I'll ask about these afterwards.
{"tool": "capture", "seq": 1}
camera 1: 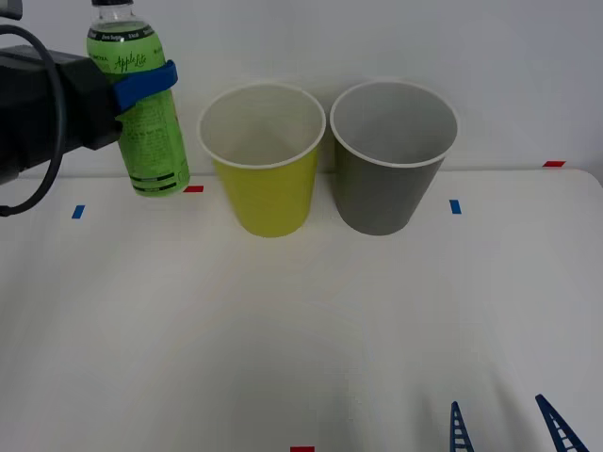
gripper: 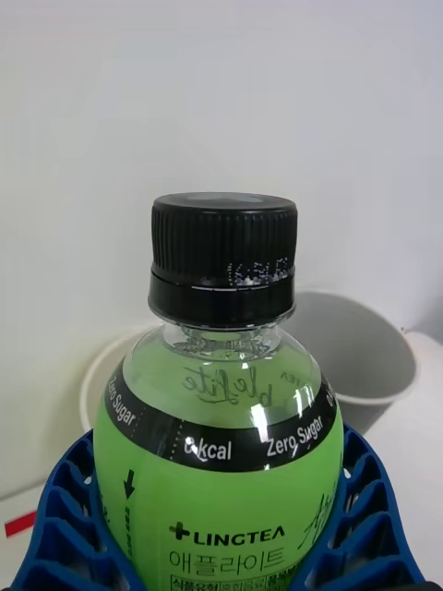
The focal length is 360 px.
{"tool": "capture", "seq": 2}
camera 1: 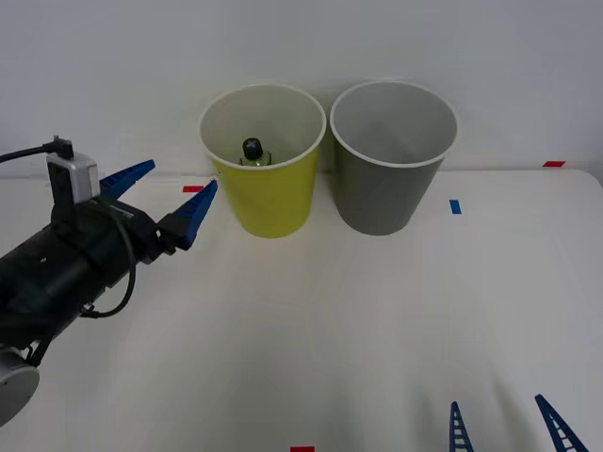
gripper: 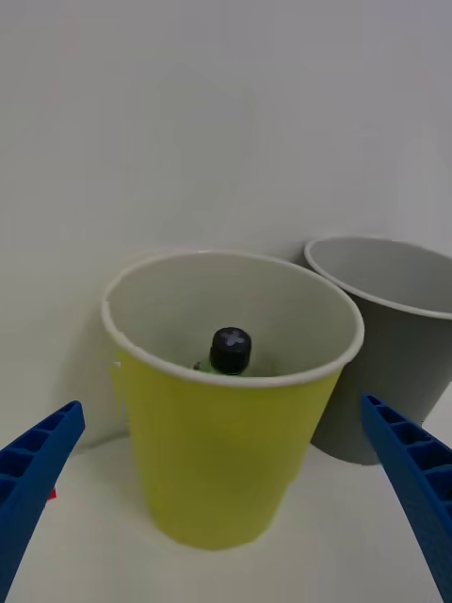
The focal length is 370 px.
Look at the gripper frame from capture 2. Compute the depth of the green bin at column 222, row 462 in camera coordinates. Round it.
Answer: around 27 centimeters
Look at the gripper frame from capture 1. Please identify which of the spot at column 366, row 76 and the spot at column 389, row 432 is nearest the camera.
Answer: the spot at column 366, row 76
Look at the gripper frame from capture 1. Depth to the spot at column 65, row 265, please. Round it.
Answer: around 32 centimeters
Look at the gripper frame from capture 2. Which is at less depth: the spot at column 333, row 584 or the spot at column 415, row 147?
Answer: the spot at column 333, row 584
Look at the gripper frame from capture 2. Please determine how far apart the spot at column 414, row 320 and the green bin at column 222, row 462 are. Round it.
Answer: around 21 centimeters
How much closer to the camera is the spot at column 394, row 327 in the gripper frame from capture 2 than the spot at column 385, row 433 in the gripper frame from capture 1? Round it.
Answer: 30 centimeters
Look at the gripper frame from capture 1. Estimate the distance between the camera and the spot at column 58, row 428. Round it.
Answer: around 44 centimeters
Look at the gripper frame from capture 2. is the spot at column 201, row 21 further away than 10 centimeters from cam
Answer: yes
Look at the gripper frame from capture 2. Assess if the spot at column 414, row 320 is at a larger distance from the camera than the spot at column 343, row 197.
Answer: no
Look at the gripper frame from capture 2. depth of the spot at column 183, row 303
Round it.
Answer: around 38 centimeters
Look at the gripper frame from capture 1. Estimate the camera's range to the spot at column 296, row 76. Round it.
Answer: around 35 centimeters
